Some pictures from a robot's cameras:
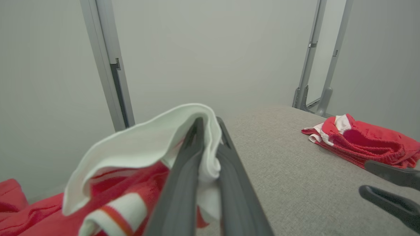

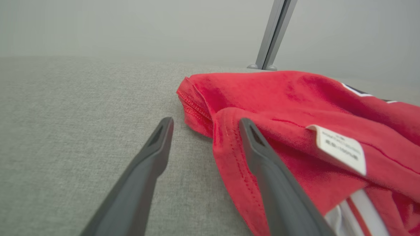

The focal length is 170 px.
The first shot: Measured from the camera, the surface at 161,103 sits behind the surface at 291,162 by 33.6 centimetres.
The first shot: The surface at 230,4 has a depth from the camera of 60.8 centimetres.
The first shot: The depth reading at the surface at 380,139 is 26.1 centimetres.
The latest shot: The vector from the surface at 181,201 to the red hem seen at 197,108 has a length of 8.0 centimetres.
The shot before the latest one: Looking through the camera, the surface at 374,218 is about 20.9 centimetres away.
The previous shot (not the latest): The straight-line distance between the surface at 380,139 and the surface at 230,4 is 59.8 centimetres.
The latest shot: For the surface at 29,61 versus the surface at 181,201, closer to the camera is the surface at 181,201.
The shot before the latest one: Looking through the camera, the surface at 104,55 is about 46.7 centimetres away.
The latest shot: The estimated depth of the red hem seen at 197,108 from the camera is 16.6 centimetres.
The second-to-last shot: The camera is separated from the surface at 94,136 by 52.8 centimetres.
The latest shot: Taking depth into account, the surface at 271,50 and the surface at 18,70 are 61.4 centimetres apart.
